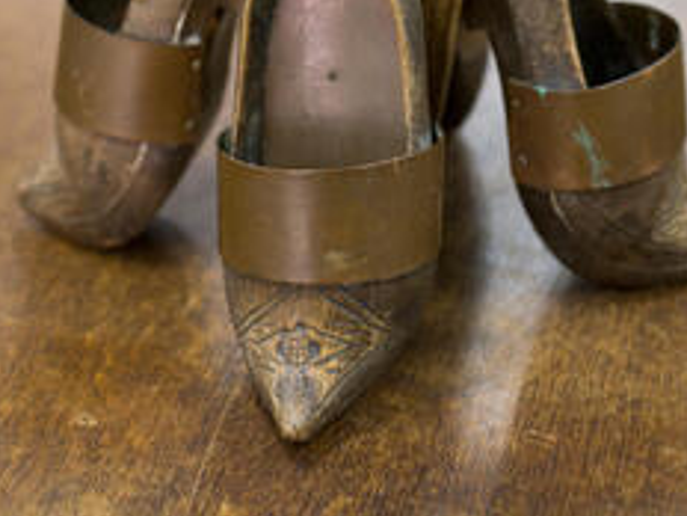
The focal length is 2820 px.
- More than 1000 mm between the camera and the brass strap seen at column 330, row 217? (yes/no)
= No
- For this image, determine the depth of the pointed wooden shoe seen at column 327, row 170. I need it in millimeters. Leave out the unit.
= 788
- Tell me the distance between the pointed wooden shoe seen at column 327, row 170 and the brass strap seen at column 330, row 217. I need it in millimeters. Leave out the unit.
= 14
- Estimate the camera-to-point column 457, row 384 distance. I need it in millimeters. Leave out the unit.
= 816
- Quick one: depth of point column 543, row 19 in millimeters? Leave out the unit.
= 837
